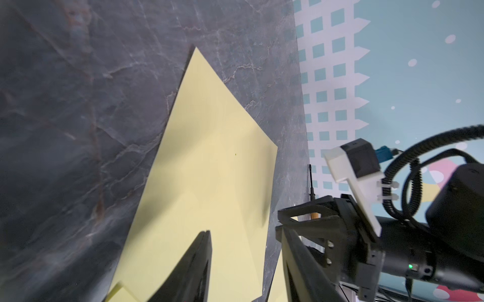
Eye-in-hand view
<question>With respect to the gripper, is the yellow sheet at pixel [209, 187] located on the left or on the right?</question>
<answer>Left</answer>
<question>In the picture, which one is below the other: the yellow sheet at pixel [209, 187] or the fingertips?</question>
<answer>The fingertips</answer>
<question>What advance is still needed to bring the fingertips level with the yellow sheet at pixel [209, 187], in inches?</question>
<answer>1.9 inches</answer>
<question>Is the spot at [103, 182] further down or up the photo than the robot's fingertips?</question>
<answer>Up</answer>
